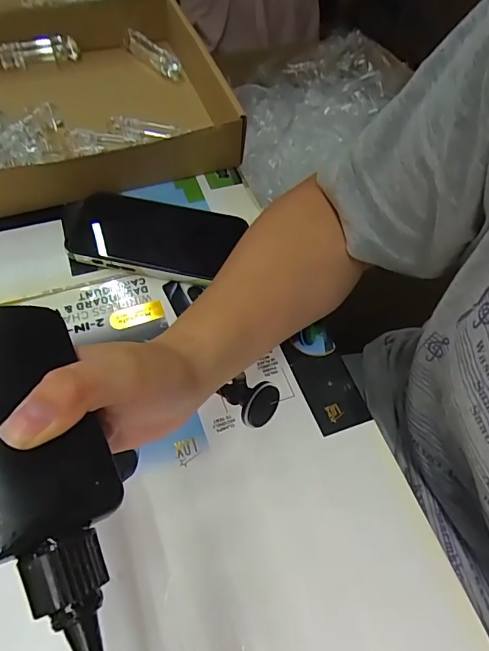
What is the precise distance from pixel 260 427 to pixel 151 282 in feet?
0.51

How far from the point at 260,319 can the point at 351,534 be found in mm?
149

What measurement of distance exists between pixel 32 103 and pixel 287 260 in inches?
18.57

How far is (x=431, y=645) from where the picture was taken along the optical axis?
264mm

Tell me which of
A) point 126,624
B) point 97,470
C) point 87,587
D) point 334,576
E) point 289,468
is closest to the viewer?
point 87,587

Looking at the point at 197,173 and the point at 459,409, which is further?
the point at 197,173

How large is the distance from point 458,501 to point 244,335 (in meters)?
0.23

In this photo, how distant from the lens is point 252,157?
614 mm

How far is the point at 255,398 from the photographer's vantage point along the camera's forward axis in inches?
13.34

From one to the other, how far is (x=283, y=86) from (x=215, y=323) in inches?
23.61

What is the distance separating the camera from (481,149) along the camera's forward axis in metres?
0.24

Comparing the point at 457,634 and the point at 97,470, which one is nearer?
the point at 97,470

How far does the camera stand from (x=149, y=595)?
0.27 metres

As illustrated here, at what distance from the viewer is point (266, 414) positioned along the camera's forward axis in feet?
1.09

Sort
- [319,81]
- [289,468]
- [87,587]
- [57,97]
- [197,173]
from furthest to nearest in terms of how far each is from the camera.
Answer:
1. [319,81]
2. [57,97]
3. [197,173]
4. [289,468]
5. [87,587]

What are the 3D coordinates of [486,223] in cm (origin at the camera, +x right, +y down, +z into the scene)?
(13.7, -5.8, 26.2)

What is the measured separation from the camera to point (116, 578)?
0.27 m

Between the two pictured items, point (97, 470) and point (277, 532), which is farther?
point (277, 532)

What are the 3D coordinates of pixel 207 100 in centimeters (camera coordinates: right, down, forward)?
(-4.8, -29.0, 59.2)

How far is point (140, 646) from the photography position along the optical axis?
0.822 feet

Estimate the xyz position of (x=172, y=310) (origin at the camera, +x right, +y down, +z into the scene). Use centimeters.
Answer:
(-5.9, -1.3, 37.8)

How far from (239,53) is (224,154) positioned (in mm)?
405

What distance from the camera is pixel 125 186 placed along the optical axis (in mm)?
443
